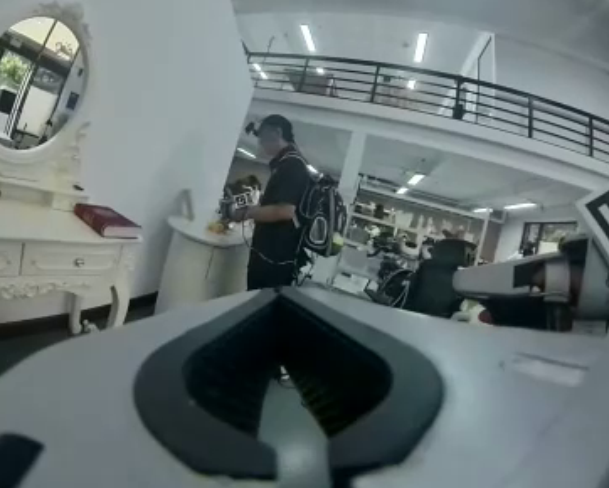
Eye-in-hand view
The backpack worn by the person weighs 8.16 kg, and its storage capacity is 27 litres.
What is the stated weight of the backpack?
8.16 kg
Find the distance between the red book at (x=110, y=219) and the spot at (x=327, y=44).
5.60 meters.
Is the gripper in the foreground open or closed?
It appears closed.
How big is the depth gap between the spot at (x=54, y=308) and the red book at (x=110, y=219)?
0.20 meters.
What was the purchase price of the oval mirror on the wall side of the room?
The price of the mirror cannot be determined from the photo.
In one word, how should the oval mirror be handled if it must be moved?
Carefully.
